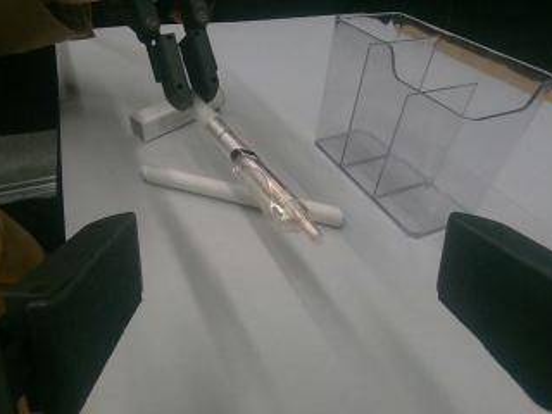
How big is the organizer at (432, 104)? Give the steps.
Real size ~ 12.8 cm
Edge pixels: (325, 91), (503, 163)
Size in pixels = sqrt((503 - 325)**2 + (163 - 91)**2) = 192 px
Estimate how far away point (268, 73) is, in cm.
43.2
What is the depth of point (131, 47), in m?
0.463
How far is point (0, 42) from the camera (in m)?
0.316
